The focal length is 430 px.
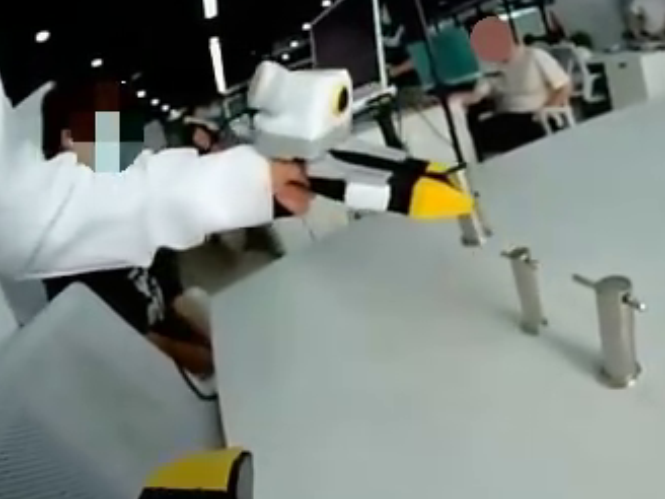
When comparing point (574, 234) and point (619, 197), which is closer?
point (574, 234)

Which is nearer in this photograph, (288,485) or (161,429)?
(288,485)

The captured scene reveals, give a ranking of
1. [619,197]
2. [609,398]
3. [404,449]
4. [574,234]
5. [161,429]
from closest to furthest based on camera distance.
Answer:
[609,398] → [404,449] → [161,429] → [574,234] → [619,197]

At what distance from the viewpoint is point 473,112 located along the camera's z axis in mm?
2393

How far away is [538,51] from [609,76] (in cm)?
128.0

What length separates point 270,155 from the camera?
0.339 m

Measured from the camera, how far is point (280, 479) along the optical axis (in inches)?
9.75

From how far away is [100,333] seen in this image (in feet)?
1.083

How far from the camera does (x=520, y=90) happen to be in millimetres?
2142

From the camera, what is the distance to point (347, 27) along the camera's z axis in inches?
33.53

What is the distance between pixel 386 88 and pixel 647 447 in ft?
2.433

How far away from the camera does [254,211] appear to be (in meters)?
0.367

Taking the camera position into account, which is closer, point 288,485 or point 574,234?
point 288,485

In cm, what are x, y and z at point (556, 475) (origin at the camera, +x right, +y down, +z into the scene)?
(10.2, 11.1, 16.7)

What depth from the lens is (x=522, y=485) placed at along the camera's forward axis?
0.564 feet

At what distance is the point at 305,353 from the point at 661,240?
1.106 feet

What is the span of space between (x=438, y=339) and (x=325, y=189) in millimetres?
145

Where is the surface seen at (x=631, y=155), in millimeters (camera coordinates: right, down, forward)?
(431, -149, 517)

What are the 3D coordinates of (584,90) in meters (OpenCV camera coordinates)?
(2.007, -1.382, 2.974)

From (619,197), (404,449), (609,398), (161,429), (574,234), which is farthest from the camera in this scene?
(619,197)

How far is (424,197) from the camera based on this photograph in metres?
0.313

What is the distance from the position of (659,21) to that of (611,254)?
4374mm

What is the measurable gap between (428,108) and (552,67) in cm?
79.3
